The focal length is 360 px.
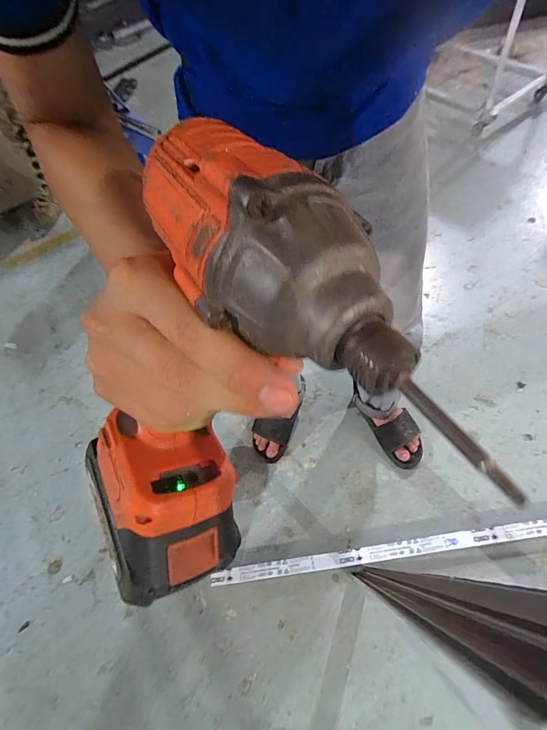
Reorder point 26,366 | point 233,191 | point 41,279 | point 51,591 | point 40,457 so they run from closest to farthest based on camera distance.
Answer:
1. point 233,191
2. point 51,591
3. point 40,457
4. point 26,366
5. point 41,279

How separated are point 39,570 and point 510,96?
2.335 m

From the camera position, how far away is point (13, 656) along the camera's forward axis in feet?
2.885

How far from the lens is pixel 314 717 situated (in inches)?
30.33

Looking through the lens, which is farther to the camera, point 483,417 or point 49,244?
point 49,244

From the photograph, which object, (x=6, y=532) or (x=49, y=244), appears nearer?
(x=6, y=532)

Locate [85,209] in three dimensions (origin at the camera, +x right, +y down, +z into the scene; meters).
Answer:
(-0.141, -0.117, 0.277)

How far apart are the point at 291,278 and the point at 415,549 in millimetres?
976

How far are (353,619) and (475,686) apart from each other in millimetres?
265

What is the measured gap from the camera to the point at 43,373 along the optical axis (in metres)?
1.313

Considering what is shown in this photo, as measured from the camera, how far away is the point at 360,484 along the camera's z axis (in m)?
1.014

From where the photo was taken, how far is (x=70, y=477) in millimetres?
1113

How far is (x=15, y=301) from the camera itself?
57.41 inches

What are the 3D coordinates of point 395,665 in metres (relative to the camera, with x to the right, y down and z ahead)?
(0.271, 0.670, 0.794)

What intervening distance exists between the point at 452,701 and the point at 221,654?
1.675 ft

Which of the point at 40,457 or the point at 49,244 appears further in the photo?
the point at 49,244

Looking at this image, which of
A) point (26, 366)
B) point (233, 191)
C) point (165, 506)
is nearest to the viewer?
point (233, 191)

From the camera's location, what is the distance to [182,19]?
417mm

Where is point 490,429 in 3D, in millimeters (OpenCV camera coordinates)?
(620, 184, 1036)

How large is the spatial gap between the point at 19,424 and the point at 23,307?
0.493 m

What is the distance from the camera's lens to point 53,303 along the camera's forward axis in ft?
4.762

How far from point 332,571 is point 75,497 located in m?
0.772

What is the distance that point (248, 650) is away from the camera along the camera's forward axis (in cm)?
84.6
